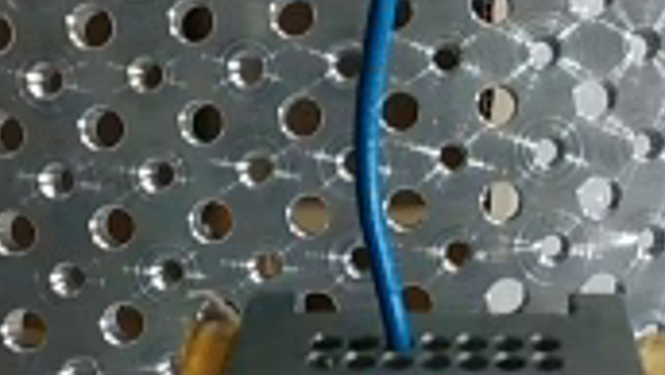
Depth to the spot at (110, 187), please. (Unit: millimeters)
approx. 241 mm
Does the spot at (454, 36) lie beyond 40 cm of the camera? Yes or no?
no
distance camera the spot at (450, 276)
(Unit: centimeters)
approx. 23.7 cm
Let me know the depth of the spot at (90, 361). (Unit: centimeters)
approx. 24.4 cm
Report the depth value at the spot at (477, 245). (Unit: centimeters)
approx. 23.7 cm
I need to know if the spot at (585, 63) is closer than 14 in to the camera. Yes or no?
yes
